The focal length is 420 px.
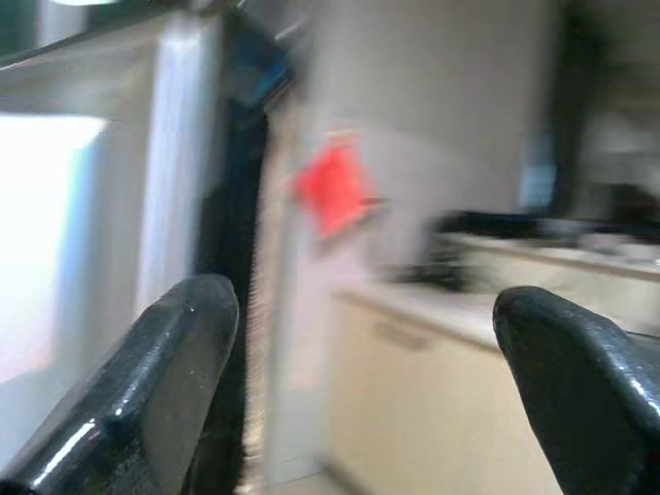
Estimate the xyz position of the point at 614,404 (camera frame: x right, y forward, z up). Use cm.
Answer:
(4.2, 6.2, -2.3)

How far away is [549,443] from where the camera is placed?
8.0cm

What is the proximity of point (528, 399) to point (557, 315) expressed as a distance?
0.070ft

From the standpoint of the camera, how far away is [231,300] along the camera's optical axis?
0.309ft

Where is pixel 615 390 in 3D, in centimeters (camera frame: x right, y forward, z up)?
(4.2, 6.2, -2.1)

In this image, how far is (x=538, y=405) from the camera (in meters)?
0.083

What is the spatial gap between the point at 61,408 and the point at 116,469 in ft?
0.038

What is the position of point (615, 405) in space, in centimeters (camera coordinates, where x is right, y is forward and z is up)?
(4.2, 6.2, -2.4)

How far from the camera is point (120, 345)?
0.067m

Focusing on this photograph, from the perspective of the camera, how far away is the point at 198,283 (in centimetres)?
8.7

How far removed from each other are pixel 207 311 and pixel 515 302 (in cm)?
6.6

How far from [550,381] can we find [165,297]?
74 millimetres

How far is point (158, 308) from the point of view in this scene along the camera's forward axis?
75 mm

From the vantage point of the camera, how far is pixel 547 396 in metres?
0.079

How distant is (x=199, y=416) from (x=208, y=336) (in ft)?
0.050

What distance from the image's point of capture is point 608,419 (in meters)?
0.063

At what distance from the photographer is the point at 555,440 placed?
0.253ft
